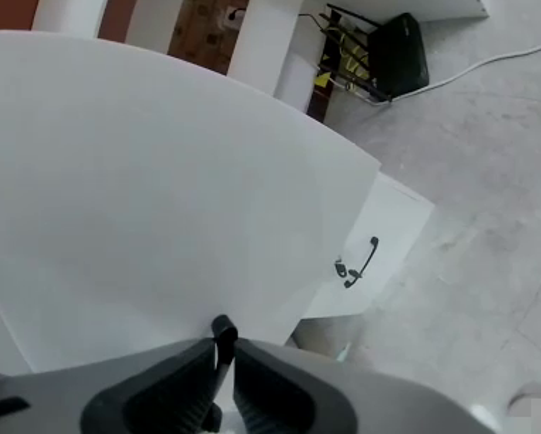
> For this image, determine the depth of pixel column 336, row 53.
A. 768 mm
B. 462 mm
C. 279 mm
A
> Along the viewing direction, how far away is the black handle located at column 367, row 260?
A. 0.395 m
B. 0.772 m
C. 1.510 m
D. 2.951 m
A
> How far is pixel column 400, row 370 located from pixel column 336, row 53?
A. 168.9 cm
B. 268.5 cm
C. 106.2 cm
C
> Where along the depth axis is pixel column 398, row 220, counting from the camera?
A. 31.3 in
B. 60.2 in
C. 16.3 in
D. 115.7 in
C
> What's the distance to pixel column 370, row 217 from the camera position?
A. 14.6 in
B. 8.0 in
A
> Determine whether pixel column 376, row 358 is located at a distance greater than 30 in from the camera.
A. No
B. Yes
A
